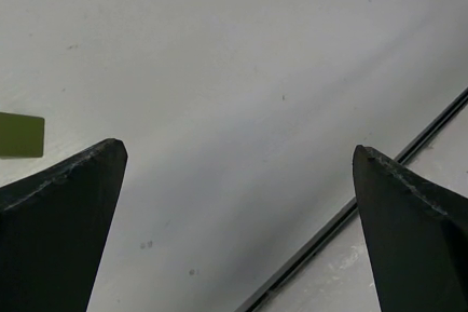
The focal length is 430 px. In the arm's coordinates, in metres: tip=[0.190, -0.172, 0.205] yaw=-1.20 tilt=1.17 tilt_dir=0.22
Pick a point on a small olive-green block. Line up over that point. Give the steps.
Small olive-green block: at (17, 136)
Going straight down, the gripper lands at: (161, 188)
Offset right in the image ≈ -0.102 m
Offset up in the image ≈ 0.030 m
Image right, in the arm's axes = (cos(yaw), sin(yaw)) = (cos(-1.20), sin(-1.20)) = (0.362, -0.932)
Image up, in the arm's axes = (-sin(yaw), cos(yaw)) = (0.932, 0.362)
Move = offset right × image right + offset up × image up = -0.102 × (0.362, -0.932) + 0.030 × (0.932, 0.362) = (-0.009, 0.106) m
Goal = tip + move = (0.190, -0.172) + (-0.009, 0.106) = (0.181, -0.066) m
Length of the move = √((-0.009)² + 0.106²) = 0.106 m
Lined up to begin with (within 0.02 m)? 0.106 ≥ 0.02, so no
